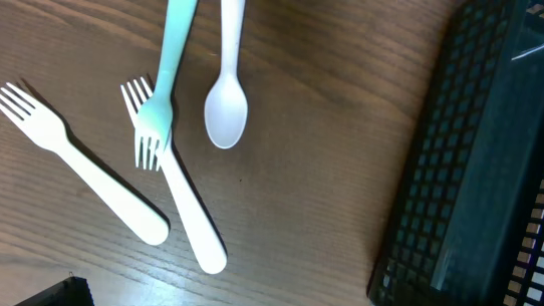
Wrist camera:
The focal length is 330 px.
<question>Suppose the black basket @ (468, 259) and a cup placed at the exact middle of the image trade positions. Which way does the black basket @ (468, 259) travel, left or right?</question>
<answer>left</answer>
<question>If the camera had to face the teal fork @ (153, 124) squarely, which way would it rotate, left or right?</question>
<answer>left</answer>
